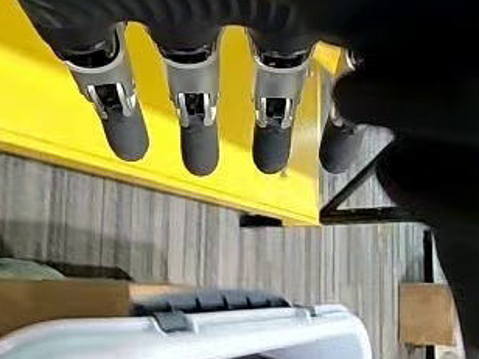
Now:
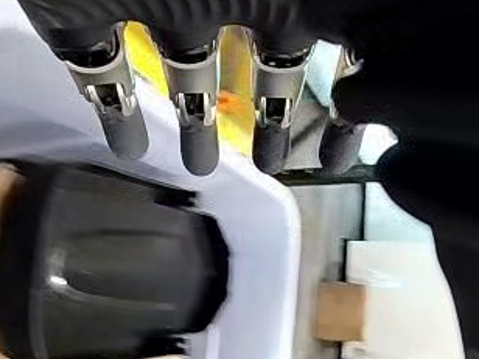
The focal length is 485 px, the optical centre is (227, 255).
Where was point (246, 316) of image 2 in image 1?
out of view
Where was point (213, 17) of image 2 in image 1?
on the gripper
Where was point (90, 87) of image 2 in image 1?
on the gripper
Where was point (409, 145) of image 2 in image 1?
on the gripper
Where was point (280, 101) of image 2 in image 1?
on the gripper
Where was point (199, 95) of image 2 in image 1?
on the gripper
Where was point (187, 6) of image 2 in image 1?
on the gripper
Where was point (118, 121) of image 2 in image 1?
on the gripper
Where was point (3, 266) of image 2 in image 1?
out of view
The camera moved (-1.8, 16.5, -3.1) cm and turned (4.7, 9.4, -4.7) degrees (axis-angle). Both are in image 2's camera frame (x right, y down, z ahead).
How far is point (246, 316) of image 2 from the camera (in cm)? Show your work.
In image 1: out of view, so can't triangulate
Estimated depth ≈ 51.2 cm
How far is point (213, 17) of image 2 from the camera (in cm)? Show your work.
In image 1: it moves with the camera, so can't triangulate
Estimated depth ≈ 8.2 cm
